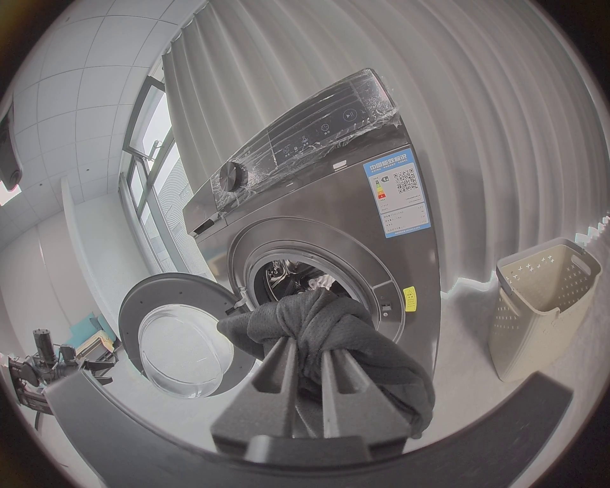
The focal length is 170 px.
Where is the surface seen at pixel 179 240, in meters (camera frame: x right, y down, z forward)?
(-1.863, -0.047, 2.087)

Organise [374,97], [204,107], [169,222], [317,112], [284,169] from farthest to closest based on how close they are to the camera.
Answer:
[169,222], [204,107], [284,169], [317,112], [374,97]

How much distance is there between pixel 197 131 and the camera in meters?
0.895

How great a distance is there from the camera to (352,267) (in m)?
0.282

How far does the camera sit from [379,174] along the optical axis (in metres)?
0.197

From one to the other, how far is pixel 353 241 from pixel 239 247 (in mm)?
269

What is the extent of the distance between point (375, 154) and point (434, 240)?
0.145 meters

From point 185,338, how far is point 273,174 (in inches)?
18.18

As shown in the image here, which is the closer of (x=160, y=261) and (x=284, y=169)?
(x=284, y=169)

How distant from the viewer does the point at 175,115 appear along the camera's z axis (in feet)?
2.968

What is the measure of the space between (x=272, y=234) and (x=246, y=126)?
0.803 m

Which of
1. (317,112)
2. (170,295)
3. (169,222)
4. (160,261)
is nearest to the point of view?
(317,112)

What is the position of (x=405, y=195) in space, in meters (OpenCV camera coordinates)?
(0.133, -0.063, 0.194)

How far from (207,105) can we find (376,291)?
1372 mm

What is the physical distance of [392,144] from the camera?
176mm

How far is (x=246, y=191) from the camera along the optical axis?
0.944 ft

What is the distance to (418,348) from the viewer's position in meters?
0.274

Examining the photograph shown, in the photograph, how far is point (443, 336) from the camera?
51.2cm

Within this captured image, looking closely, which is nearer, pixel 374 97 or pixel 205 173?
pixel 374 97

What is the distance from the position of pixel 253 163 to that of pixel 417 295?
1.191 ft

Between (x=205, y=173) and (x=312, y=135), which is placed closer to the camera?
(x=312, y=135)

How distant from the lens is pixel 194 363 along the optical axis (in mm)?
342

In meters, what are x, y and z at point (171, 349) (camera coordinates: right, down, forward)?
(-0.379, 0.301, 0.332)
